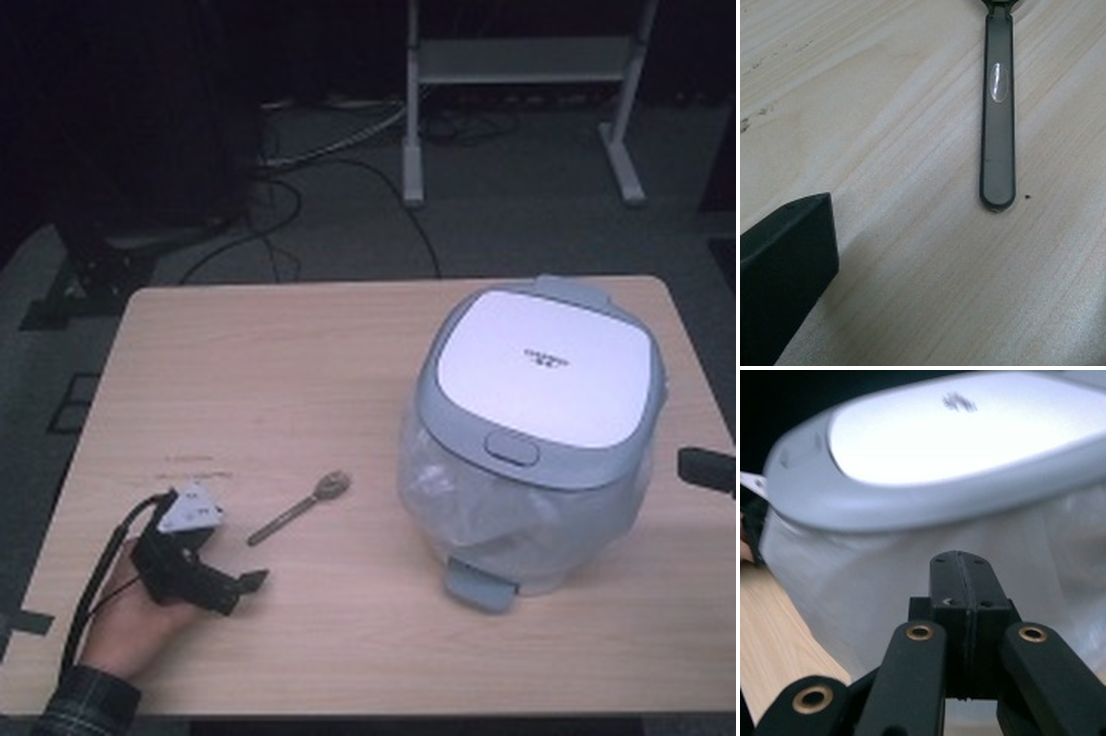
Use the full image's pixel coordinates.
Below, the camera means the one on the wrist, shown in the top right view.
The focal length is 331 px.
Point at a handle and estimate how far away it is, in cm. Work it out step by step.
Pixel: (998, 115)
Opposite edges: (983, 105), (1014, 106)
Size in pixels = √((1014 − 983)² + (106 − 105)²) = 31 px
True size ≈ 1.1 cm
Depth = focal length × true size / size in pixels = 331 × 1.1 / 31 = 11.7 cm
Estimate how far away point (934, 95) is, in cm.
12.7
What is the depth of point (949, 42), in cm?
13.9
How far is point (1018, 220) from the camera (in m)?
0.105
